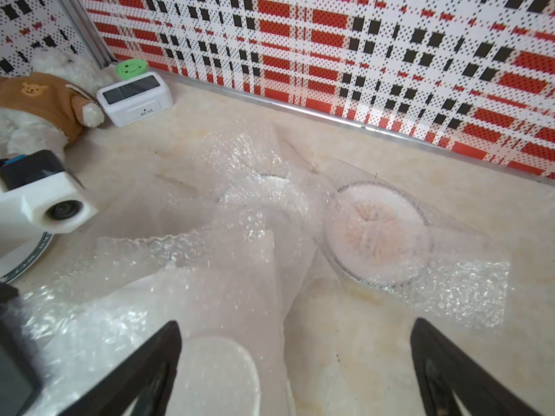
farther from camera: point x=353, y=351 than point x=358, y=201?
No
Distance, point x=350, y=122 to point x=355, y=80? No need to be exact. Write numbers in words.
Four inches
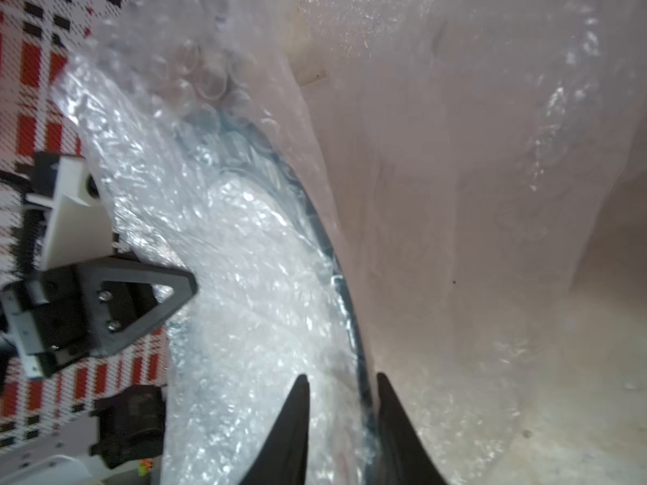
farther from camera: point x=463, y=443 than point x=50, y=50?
No
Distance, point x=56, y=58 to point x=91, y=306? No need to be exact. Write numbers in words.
Twenty-three inches
